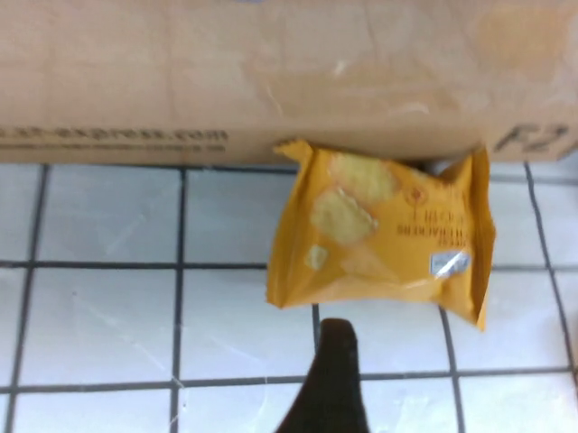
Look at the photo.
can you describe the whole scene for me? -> a shiny orange-yellow packet lies next to a brown cardboard box with printed text on it. they're on white tiles with dark grout lines, and a blurry dark gripper finger pokes in from the bottom. the photo is a bit out of focus.
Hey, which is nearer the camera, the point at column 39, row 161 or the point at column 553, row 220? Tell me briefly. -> The point at column 39, row 161, it seems.
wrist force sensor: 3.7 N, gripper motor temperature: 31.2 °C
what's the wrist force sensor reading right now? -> 3.7 N
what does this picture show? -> it shows an orange-yellow packet beside a cardboard box on a tiled surface, with a dark gripper tip in front.
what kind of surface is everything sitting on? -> white tiles with dark grout
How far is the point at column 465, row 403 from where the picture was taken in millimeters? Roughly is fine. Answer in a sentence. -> It's roughly 195 mm from the lens.
